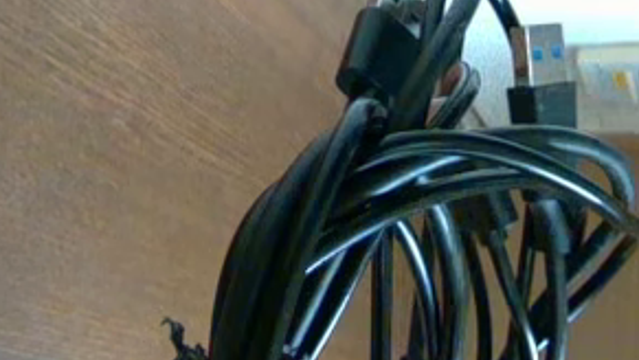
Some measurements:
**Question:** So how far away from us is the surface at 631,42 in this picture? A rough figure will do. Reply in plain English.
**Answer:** The distance from the camera to the surface at 631,42 is 70 cm.

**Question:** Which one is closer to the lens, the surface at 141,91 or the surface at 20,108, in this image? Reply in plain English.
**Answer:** Weighing the surface at 141,91 against the surface at 20,108 for camera distance, the nearer is the surface at 20,108.

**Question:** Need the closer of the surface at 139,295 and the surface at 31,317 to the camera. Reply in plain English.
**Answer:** Measured from the camera, the closer of the surface at 139,295 and the surface at 31,317 is the surface at 31,317.

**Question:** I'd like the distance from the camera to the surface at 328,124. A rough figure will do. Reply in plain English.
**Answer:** The surface at 328,124 appears at a camera distance of 57 cm.

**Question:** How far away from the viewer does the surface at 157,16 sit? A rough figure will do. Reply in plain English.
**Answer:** The surface at 157,16 sits 38 cm from the camera.

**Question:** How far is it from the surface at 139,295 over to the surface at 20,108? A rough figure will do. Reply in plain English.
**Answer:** The surface at 139,295 and the surface at 20,108 are 13 cm apart.

